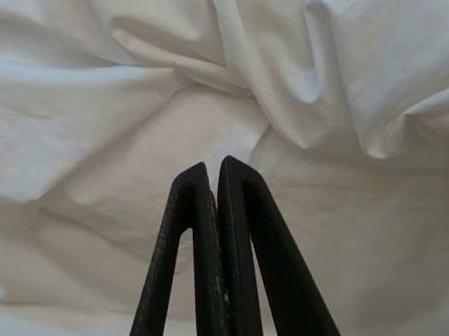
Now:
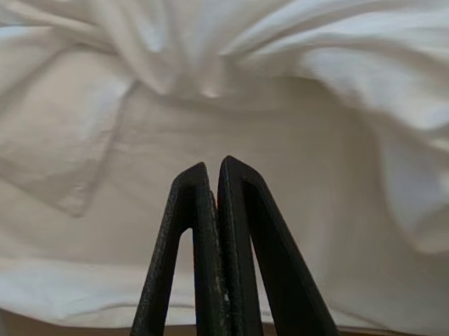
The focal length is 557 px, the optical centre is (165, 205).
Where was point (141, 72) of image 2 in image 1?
[280, 122]
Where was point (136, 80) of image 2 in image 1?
[268, 128]
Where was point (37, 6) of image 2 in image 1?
[159, 44]
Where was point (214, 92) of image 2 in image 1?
[382, 151]
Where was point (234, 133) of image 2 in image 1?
[384, 192]
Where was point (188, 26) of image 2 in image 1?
[360, 76]
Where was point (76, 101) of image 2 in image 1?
[193, 151]
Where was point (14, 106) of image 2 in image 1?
[119, 156]
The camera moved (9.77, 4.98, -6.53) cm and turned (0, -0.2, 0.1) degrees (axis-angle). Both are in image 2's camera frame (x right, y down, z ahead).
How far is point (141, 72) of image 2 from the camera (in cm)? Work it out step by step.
Match in image 1: (280, 122)
Lens distortion: small
Corrected for the turn = (280, 122) rotated by (0, 0.2, -0.1) degrees = (282, 122)
Parallax in x = 282 - 141 = 141 px
Pixels from centre = 282 - 165 = 117 px
Depth = (focal length * move right - pixels from centre * move ahead) / parallax = (557 * 9.77 - 117 * (-6.53)) / 141 = (5441.89 - (-764.01)) / 141 = 6205.9 / 141 = 44.0 cm
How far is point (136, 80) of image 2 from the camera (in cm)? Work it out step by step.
Match in image 1: (268, 128)
Lens distortion: small
Corrected for the turn = (268, 128) rotated by (0, 0.2, -0.1) degrees = (270, 128)
Parallax in x = 270 - 136 = 134 px
Pixels from centre = 270 - 165 = 105 px
Depth = (focal length * move right - pixels from centre * move ahead) / parallax = (557 * 9.77 - 105 * (-6.53)) / 134 = (5441.89 - (-685.65)) / 134 = 6127.54 / 134 = 45.7 cm
